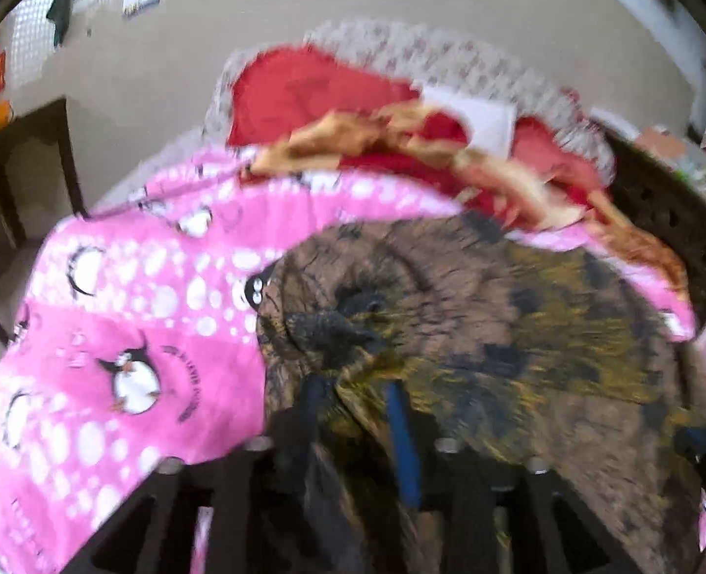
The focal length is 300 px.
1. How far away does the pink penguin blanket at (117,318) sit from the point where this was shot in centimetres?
15.7 centimetres.
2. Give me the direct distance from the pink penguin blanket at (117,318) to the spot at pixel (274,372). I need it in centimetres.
12.6 centimetres.
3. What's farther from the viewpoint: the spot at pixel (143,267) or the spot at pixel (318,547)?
The spot at pixel (143,267).
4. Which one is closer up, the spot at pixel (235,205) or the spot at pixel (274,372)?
The spot at pixel (274,372).
